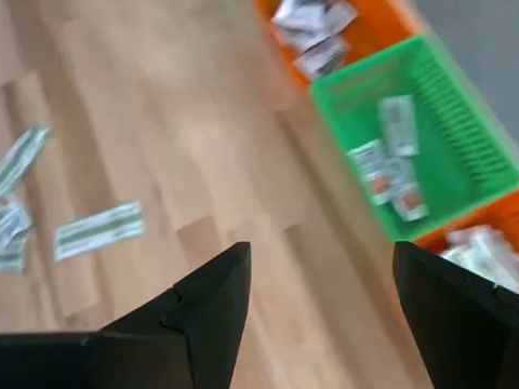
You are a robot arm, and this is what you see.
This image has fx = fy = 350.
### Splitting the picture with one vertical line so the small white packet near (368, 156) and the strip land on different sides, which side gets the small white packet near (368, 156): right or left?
Right.

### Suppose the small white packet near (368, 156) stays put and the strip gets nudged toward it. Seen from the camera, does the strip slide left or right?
Right.

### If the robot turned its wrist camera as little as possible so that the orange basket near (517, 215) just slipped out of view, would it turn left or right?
Left.

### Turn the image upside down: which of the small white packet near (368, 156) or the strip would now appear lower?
The small white packet.

